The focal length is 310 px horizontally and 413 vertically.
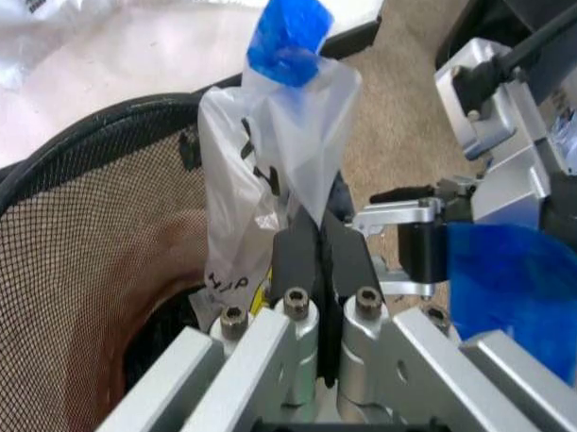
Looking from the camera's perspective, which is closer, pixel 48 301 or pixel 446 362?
pixel 446 362

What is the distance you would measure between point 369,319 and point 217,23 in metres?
0.441

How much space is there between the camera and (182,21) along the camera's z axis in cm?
40.3

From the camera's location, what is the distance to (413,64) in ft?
2.435

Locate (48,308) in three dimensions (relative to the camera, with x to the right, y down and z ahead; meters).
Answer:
(-0.310, 0.090, 0.390)

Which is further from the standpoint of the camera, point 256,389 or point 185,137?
point 185,137

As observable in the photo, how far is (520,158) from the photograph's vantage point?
0.150m

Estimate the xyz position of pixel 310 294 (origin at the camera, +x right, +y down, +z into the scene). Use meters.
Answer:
(0.007, 0.018, 0.094)

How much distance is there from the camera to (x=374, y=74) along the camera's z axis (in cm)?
69.5

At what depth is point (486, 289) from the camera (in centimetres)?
15.5

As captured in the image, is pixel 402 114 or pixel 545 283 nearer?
pixel 545 283

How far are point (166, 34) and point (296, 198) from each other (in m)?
0.358

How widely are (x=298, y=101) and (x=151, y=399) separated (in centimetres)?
11.7

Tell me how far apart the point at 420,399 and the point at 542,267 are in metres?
0.105

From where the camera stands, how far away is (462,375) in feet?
0.205

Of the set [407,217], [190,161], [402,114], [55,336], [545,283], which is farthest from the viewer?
[402,114]

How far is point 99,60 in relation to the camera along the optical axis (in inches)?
14.64

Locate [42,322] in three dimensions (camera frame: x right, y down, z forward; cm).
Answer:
(-31.3, 10.1, 38.3)

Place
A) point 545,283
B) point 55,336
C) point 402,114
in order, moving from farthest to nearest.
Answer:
1. point 402,114
2. point 55,336
3. point 545,283

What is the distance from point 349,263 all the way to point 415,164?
1.893 feet

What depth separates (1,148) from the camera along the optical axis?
1.214 ft

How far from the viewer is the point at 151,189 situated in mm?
480
